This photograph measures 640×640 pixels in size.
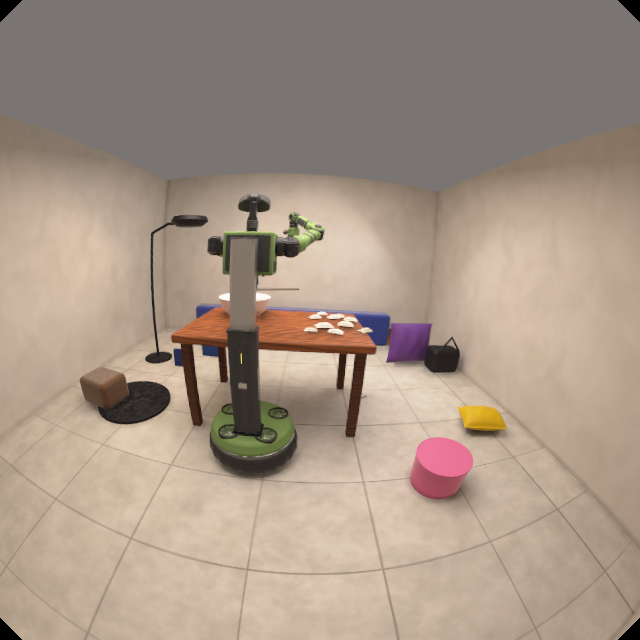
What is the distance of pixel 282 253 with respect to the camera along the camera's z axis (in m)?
1.36

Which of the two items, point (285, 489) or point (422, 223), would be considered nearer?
point (285, 489)

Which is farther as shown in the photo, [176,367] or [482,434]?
[176,367]

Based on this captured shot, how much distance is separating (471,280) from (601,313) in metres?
1.84

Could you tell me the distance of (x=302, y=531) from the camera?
1001 millimetres

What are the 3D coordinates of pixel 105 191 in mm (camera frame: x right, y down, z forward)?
(-2459, -1473, 2053)

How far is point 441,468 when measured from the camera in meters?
1.18

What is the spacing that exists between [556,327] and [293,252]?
2.09 m

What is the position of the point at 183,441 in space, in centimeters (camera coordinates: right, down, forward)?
(-95.6, 85.1, 153.9)

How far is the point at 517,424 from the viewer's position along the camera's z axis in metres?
1.81

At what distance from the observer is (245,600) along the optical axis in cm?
59.1

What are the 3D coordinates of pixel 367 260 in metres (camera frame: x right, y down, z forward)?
(0.714, -0.895, 3.851)

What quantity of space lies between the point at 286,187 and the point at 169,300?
260.4 cm

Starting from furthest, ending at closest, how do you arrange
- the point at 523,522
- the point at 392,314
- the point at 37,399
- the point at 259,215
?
the point at 392,314
the point at 259,215
the point at 37,399
the point at 523,522

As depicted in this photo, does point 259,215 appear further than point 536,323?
Yes

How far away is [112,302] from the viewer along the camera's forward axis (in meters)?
2.53

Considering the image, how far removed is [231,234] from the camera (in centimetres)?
125.2

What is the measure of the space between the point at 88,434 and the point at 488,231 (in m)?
4.25

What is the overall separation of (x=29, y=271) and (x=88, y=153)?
54.31 inches

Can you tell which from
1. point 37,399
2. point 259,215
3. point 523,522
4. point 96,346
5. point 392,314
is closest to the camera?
point 523,522

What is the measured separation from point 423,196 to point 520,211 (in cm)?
198.6

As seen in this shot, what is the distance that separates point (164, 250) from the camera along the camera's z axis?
3.67 m

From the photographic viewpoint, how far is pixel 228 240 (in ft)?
4.13
